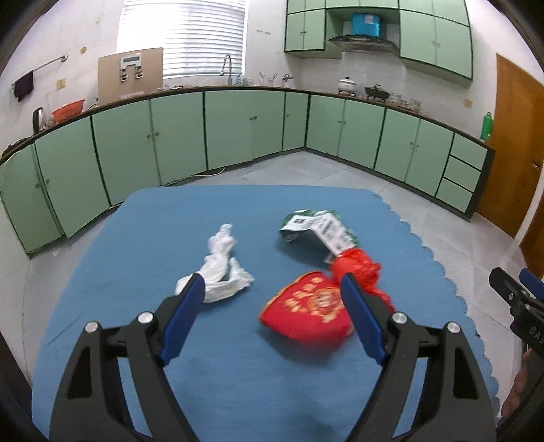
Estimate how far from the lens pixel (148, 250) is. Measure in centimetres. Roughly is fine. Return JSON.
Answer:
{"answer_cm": 27}
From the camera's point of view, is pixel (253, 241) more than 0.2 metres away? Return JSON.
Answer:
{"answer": true}
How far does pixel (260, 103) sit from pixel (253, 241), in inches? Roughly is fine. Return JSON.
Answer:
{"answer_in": 73}
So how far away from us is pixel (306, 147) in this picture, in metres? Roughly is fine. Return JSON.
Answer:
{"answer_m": 2.55}
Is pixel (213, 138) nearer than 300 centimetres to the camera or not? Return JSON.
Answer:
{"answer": true}
